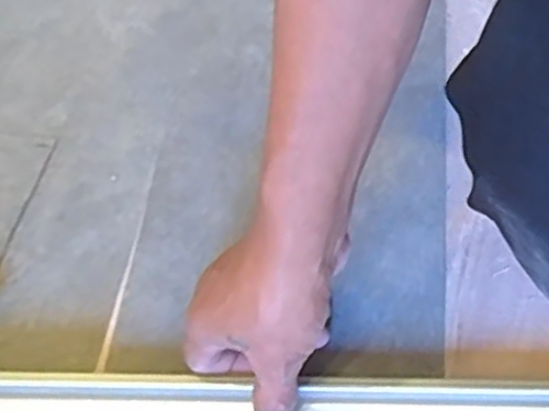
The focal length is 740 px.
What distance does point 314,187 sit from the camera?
0.357m

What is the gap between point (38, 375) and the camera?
50.1cm

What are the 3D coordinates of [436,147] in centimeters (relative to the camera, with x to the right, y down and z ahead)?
(12.0, -4.3, 53.9)

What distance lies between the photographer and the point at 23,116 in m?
0.639

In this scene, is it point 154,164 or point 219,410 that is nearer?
point 219,410

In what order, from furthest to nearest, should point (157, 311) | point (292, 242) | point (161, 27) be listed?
point (161, 27) → point (157, 311) → point (292, 242)

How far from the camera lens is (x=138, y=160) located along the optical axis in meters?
0.593

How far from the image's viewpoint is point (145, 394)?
0.479m

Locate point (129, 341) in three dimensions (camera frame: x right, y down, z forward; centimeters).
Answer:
(-8.8, 8.7, 50.4)

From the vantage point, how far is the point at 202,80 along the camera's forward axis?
61.0 cm

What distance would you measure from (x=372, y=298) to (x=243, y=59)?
0.236 meters

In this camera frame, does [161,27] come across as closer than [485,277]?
No

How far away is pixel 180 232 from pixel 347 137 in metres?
0.220

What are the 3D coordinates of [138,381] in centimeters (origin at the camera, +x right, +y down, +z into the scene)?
(-7.9, 10.8, 48.3)

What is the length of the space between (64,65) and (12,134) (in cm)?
7.4

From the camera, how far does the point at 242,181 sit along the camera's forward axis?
21.84 inches

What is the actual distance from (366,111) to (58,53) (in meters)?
0.395

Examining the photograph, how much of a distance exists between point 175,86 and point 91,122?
0.069 m

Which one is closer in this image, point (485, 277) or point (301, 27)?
point (301, 27)

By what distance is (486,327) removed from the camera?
46.0 centimetres

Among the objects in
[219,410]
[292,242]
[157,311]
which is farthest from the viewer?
[157,311]

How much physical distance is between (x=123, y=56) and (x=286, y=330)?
34.8 cm

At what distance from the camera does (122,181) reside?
586 mm
